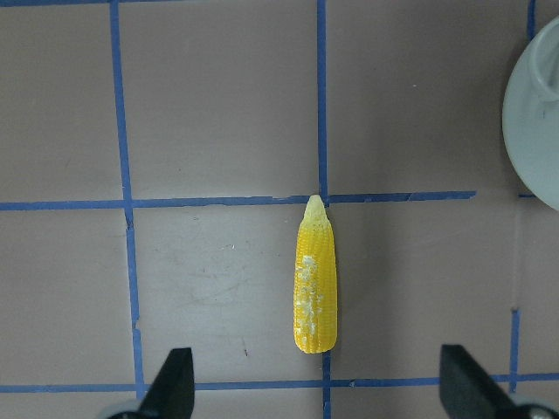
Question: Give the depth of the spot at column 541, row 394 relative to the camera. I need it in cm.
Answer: 52.1 cm.

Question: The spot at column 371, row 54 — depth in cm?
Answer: 46.7 cm.

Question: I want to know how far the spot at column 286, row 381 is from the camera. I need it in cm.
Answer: 51.8 cm.

